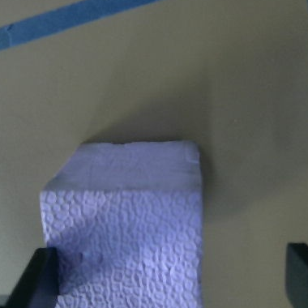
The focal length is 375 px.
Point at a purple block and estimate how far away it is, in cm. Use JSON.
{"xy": [124, 230], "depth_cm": 13.8}
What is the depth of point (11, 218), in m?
0.201
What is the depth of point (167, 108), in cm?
18.6
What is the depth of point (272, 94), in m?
0.185
